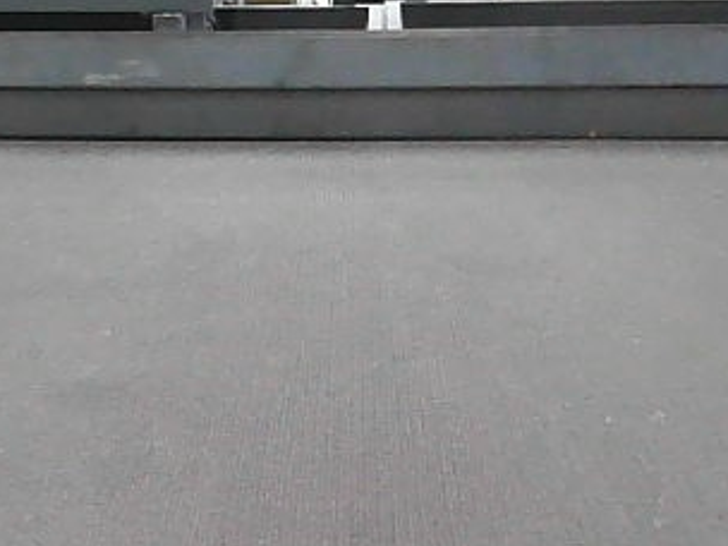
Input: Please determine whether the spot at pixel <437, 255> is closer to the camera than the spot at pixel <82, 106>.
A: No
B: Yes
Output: B
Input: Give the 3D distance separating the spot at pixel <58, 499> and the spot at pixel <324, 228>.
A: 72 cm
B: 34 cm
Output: B
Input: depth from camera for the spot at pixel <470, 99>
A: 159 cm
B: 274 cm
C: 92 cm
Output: C
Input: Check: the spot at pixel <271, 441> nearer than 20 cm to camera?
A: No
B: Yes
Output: A
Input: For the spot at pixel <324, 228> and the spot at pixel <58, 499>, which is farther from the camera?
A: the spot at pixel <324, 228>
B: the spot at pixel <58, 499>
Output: A
